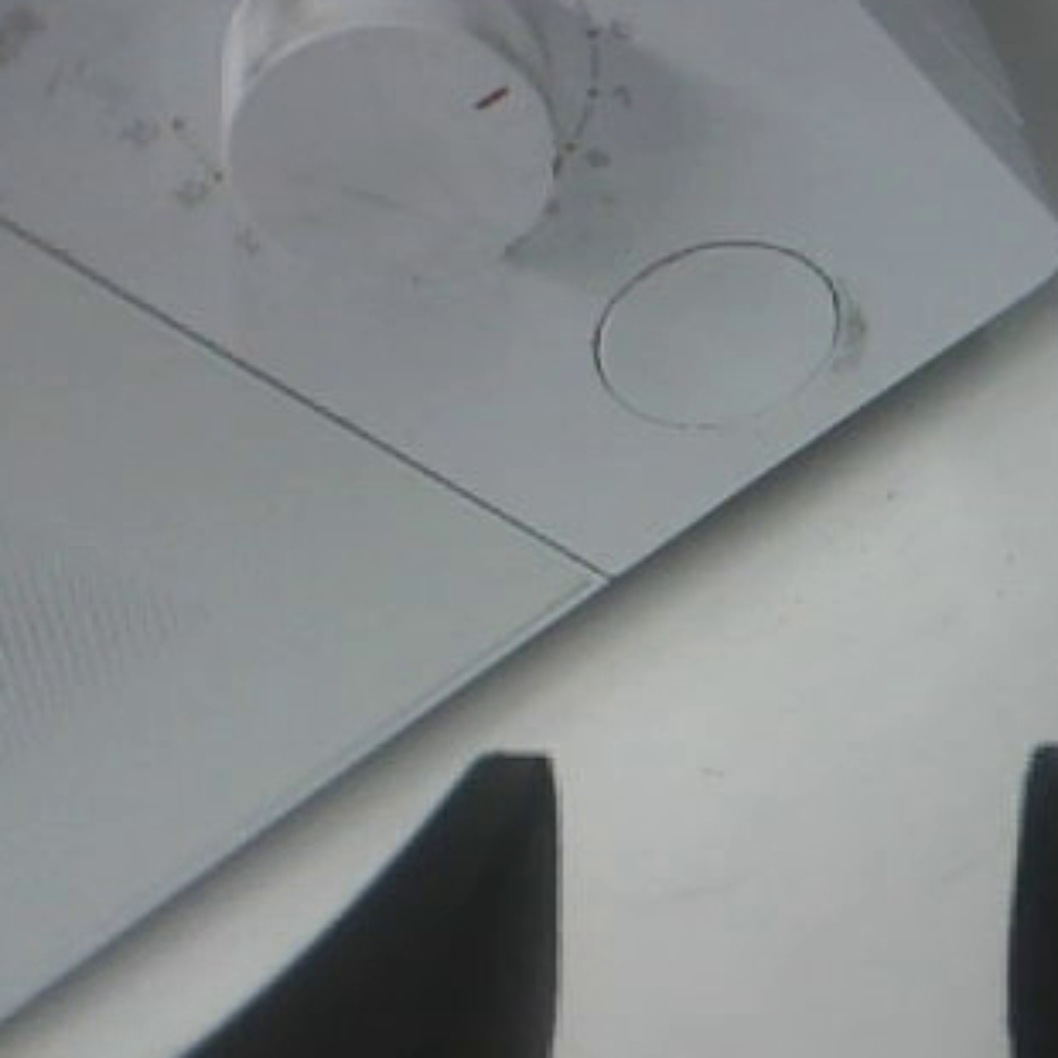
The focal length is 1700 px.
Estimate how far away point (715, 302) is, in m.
0.238
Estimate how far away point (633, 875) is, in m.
0.269
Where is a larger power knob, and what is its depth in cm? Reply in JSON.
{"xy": [387, 83], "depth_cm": 18.3}
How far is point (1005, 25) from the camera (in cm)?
31.2
